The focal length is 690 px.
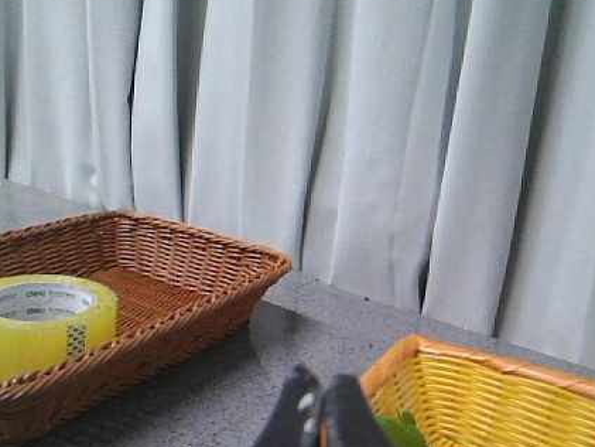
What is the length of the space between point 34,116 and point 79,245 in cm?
40.4

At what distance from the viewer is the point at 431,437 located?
49.2 cm

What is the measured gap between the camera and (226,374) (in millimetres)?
573

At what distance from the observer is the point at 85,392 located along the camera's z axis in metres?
0.472

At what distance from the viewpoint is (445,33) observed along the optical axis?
0.674m

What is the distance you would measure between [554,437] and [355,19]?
446mm

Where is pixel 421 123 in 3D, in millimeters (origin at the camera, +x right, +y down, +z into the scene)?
(125, -100, 692)

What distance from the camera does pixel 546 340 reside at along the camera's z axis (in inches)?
27.14

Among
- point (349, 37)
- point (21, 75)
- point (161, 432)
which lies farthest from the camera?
point (21, 75)

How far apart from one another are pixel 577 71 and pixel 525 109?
56mm

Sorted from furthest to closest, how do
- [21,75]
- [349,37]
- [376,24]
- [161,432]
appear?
1. [21,75]
2. [349,37]
3. [376,24]
4. [161,432]

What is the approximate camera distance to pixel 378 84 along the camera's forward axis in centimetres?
69.5

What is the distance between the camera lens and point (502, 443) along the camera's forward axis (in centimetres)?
48.0

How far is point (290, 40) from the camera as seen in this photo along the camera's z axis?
30.39 inches

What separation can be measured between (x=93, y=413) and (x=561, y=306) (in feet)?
1.457

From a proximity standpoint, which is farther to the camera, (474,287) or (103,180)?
(103,180)

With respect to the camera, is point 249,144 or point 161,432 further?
point 249,144

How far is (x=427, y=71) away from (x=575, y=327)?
0.946 ft

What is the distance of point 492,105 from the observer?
0.651m

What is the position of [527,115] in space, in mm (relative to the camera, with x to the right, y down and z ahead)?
(220, -103, 656)

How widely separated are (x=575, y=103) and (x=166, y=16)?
48.1cm

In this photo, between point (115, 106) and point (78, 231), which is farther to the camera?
point (115, 106)

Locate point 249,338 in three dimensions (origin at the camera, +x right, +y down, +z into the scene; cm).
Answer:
(-4.5, 10.7, 64.2)
